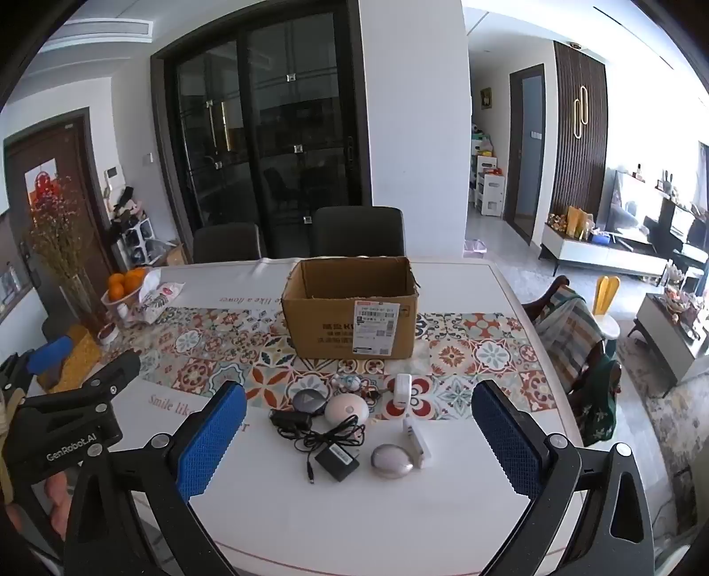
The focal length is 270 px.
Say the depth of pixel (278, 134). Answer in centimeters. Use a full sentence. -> Seen from the camera, pixel (278, 134) lies at a depth of 147.3 centimeters.
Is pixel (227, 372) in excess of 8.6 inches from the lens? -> yep
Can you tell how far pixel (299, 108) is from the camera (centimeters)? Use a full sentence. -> Pixel (299, 108) sits 136.5 centimeters from the camera.
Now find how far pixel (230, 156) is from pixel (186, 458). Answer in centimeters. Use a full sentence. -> distance from pixel (186, 458) to pixel (230, 156) is roughly 209.7 centimeters
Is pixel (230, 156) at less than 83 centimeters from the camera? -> nope
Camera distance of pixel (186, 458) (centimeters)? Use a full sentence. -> The distance from the camera to pixel (186, 458) is 6.1 centimeters.
